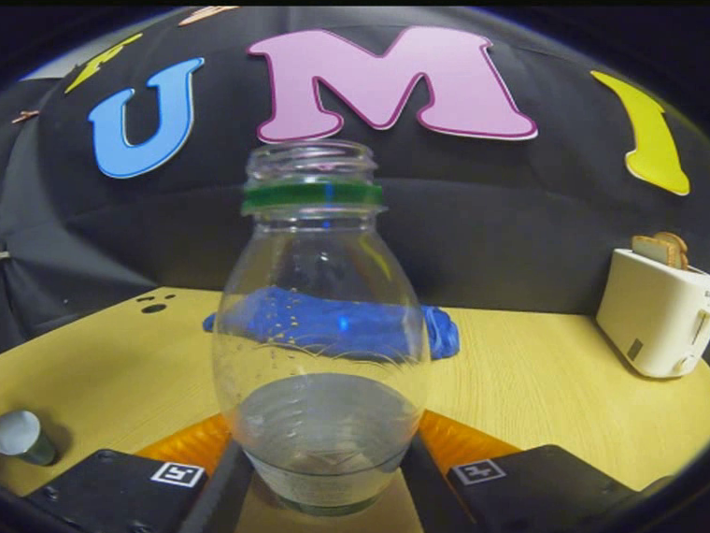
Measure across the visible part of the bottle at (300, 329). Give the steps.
True span ≈ 6.5 cm
Endpoints: (214, 334), (424, 322)
Span in pixels = √((424 − 214)² + (334 − 322)²) = 210 px
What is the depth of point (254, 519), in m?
0.136
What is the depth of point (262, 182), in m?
0.080
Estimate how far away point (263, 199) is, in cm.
7.9
